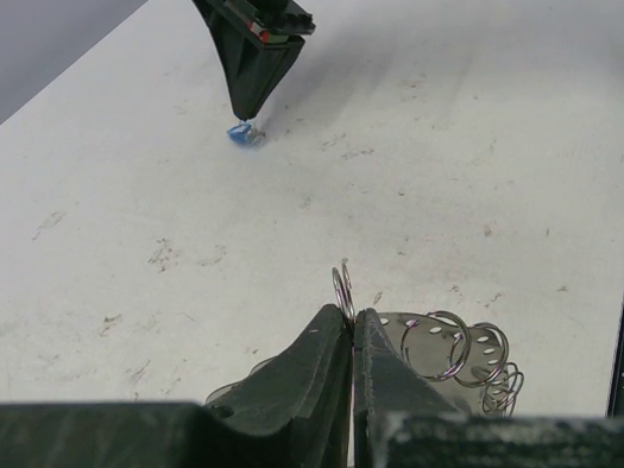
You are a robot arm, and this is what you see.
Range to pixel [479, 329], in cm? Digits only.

32.3

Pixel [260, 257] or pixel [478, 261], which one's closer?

pixel [478, 261]

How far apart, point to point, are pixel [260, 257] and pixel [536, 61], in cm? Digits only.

33.2

